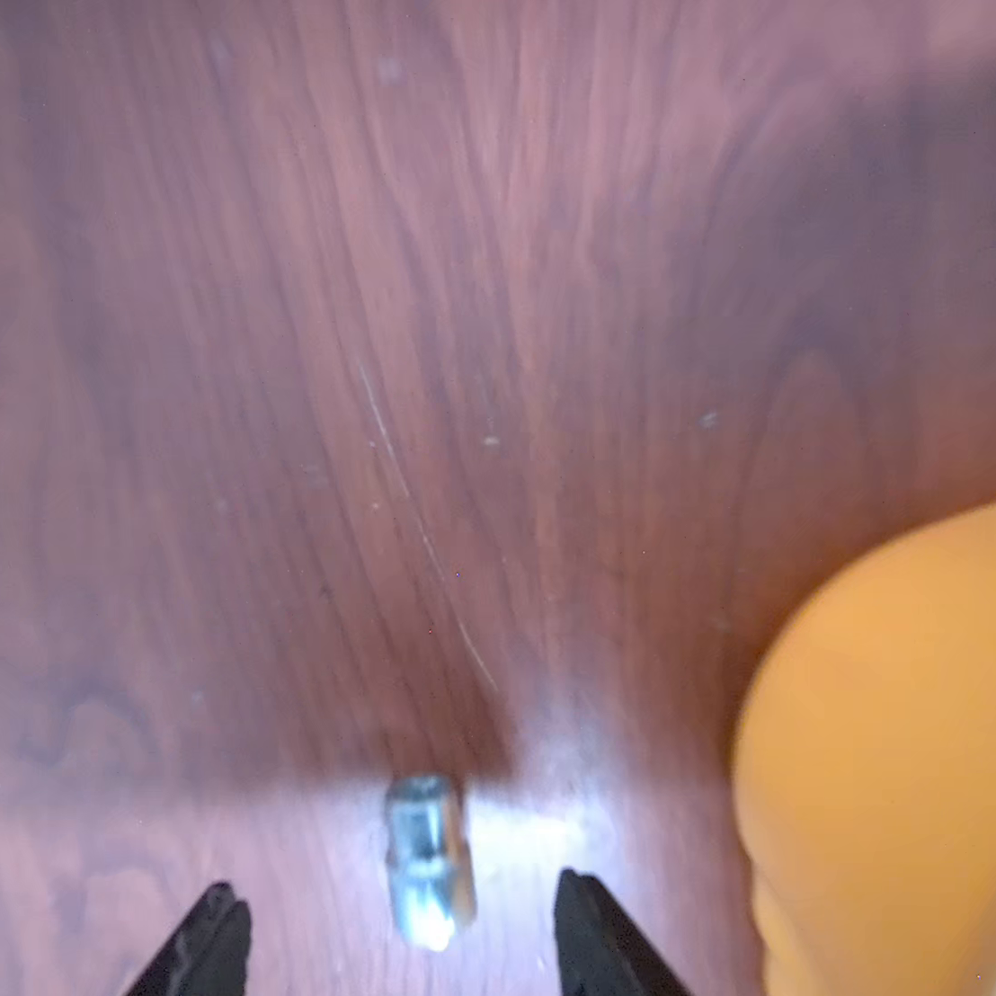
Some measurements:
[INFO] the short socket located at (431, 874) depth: 10.5cm.
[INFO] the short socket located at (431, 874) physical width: 1.5cm.
